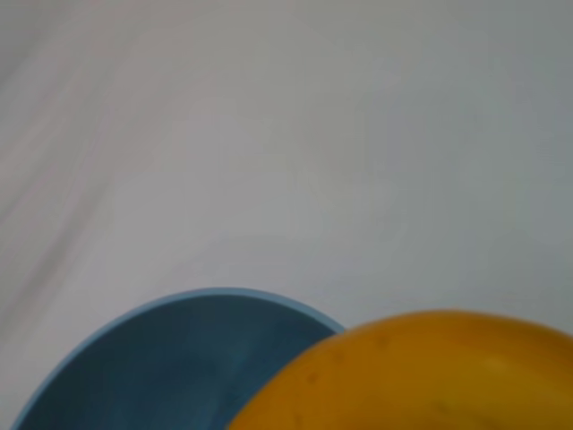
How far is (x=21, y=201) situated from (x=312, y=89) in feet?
0.721

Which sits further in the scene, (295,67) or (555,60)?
(295,67)

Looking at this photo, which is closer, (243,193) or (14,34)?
(243,193)

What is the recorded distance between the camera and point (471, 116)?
1.021 ft

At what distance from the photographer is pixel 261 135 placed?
0.352 meters

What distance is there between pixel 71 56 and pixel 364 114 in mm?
273

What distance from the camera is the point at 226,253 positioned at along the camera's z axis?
1.025 feet

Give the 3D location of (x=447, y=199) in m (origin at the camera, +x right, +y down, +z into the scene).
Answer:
(0.082, -0.009, 0.288)

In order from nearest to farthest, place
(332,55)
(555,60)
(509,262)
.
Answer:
(509,262)
(555,60)
(332,55)

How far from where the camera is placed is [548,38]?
12.74 inches

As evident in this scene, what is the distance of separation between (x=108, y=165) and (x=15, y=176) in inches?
3.13

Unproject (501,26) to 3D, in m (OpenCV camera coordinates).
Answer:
(0.130, -0.118, 0.339)

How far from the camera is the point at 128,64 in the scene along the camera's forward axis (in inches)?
17.05

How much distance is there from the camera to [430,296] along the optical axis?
0.865 ft

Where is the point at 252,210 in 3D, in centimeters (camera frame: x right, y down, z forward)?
(-2.4, -0.3, 32.2)

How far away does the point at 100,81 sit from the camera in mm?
432

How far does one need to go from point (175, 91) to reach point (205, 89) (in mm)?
24

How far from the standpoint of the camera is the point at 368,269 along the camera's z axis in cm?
28.0

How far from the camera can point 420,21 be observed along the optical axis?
36.2 centimetres

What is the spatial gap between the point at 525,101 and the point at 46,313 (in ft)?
0.998

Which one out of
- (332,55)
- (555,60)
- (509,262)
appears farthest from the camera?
(332,55)

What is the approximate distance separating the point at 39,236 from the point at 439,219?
0.257 m

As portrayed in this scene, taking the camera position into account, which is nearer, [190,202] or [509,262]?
[509,262]
